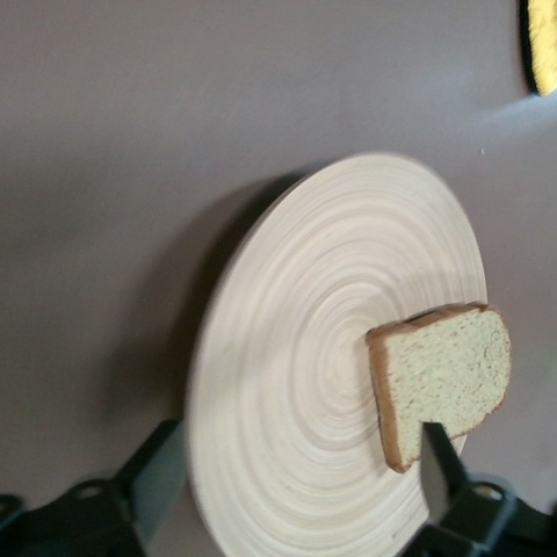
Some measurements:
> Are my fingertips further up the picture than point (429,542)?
yes
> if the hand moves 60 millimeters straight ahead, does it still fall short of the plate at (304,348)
yes
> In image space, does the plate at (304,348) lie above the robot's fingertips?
yes
